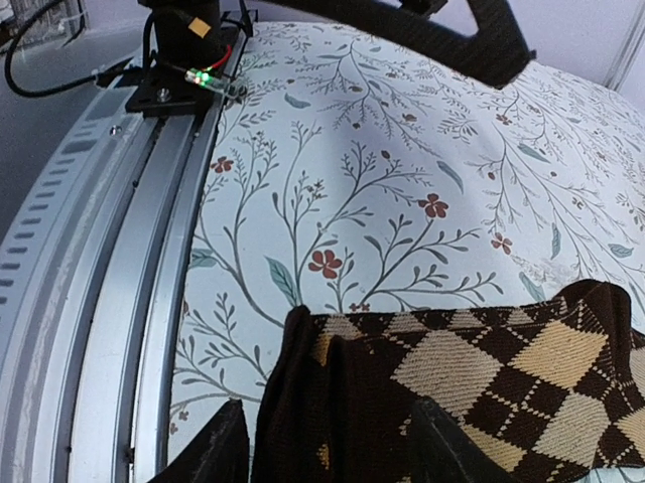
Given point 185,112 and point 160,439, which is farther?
point 185,112

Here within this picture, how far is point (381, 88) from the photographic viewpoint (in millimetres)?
285

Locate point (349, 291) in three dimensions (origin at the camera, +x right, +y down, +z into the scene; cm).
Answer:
(1.1, 2.3, 15.4)

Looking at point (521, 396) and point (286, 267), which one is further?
point (286, 267)

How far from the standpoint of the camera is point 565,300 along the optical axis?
0.470 ft

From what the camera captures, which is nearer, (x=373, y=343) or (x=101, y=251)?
(x=373, y=343)

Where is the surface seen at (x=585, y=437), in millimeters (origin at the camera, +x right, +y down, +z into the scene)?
(109, 83, 98)

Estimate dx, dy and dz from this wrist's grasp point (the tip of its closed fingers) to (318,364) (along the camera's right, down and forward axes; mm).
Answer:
(-3, -5, 31)

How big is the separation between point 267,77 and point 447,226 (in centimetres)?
20.6

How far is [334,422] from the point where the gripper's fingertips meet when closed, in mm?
20

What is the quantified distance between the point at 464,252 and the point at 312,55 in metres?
0.263

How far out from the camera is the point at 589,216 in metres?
0.207

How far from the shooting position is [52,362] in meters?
0.113

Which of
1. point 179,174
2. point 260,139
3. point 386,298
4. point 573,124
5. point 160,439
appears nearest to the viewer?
point 160,439

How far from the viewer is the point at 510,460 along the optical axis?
98mm

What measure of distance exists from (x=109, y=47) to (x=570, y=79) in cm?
70.4

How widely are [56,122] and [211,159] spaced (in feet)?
0.554

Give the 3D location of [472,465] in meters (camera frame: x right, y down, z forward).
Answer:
(0.031, 0.047, 0.056)

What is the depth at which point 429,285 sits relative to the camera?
0.159 metres

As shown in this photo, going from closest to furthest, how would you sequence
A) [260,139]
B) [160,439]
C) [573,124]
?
1. [160,439]
2. [260,139]
3. [573,124]

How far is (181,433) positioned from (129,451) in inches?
0.96

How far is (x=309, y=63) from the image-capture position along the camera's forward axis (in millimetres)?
307

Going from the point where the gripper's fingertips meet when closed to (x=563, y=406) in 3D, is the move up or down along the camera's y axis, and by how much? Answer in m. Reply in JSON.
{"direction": "down", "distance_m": 0.019}

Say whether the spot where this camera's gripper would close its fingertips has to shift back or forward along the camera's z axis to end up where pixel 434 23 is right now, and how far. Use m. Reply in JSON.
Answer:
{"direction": "back", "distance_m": 0.020}

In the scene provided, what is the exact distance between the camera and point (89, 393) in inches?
4.29

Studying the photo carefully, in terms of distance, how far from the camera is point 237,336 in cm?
13.5

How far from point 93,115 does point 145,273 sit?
18.0 centimetres
